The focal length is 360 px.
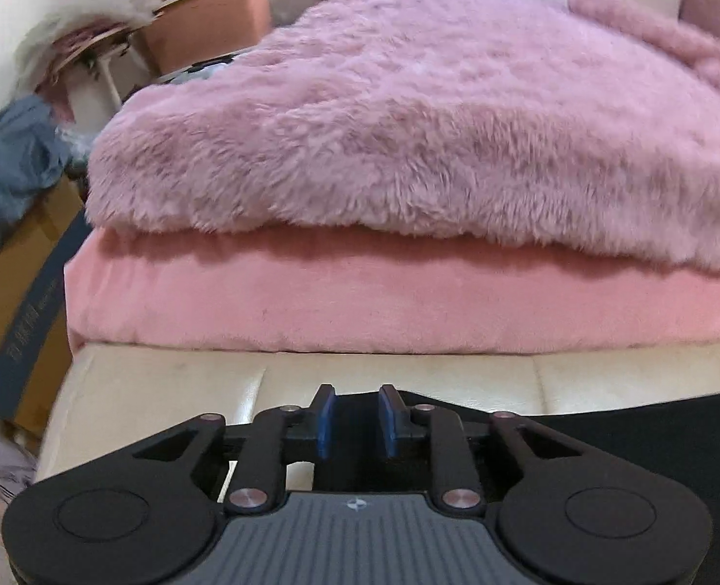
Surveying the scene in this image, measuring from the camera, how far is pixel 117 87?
98.9 cm

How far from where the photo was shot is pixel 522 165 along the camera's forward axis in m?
0.207

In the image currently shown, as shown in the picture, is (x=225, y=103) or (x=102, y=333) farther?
(x=102, y=333)

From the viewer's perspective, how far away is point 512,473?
6.8cm

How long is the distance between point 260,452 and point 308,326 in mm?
195

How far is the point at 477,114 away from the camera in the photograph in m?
0.205

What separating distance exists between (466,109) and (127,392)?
1.136 feet

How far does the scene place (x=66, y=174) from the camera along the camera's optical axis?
0.765 meters

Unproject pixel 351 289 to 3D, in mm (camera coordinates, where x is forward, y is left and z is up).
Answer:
(270, 6, 2)

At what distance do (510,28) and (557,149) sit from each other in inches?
29.31

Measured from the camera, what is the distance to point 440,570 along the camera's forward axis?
41 millimetres

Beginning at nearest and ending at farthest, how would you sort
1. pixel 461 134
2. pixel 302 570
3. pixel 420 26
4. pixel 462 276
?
pixel 302 570 → pixel 461 134 → pixel 462 276 → pixel 420 26

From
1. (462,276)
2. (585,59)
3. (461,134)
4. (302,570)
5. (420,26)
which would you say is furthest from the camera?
(420,26)

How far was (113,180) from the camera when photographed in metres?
0.253

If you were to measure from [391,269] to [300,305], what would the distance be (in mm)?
75

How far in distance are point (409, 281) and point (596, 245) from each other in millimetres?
142

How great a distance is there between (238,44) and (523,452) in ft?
5.745

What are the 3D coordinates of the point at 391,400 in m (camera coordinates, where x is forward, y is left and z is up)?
(0.118, -0.011, -0.036)

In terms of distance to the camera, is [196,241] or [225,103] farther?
[196,241]

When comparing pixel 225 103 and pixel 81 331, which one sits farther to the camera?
pixel 81 331

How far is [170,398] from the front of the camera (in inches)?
10.00

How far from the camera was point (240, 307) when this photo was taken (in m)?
0.280

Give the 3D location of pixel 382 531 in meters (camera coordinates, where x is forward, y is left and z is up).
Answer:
(0.051, -0.004, -0.039)
